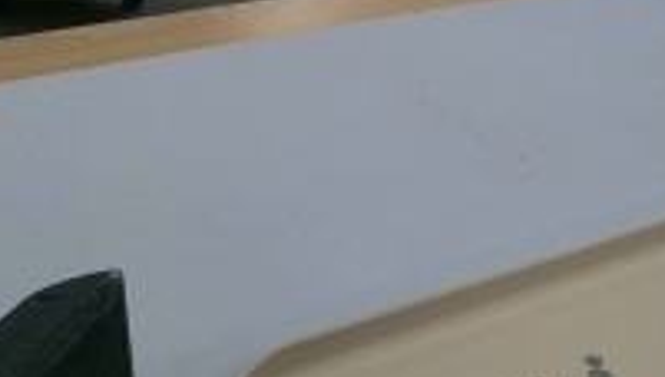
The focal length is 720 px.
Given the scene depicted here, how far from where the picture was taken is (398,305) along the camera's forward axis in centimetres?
24.6

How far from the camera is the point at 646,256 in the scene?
0.930 ft

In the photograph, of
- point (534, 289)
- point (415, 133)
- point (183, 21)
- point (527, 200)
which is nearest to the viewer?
point (534, 289)

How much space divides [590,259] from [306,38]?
23.0cm

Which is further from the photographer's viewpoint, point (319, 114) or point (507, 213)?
point (319, 114)

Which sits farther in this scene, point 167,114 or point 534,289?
point 167,114

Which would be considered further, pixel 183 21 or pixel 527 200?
pixel 183 21

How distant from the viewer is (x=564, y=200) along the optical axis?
0.316 metres

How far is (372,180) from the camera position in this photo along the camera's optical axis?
1.062 ft

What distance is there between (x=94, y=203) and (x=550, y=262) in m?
0.187

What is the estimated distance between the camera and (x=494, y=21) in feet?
1.525

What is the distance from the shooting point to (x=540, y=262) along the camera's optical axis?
10.44 inches

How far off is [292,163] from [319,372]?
4.87 inches

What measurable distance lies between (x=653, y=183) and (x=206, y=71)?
23.5cm

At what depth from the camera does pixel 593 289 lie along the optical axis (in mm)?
269

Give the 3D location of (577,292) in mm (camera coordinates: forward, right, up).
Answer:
(268, 93, -40)

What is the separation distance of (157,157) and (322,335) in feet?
0.459

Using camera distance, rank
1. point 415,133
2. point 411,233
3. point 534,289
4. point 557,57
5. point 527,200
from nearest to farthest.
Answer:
point 534,289
point 411,233
point 527,200
point 415,133
point 557,57

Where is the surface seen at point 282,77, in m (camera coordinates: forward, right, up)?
(0.396, -0.026, 0.059)

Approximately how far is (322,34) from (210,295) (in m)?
0.223

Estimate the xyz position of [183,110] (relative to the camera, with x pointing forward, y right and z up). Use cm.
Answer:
(36.7, -7.4, 3.8)

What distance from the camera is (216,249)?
28.4 centimetres

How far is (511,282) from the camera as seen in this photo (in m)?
0.261
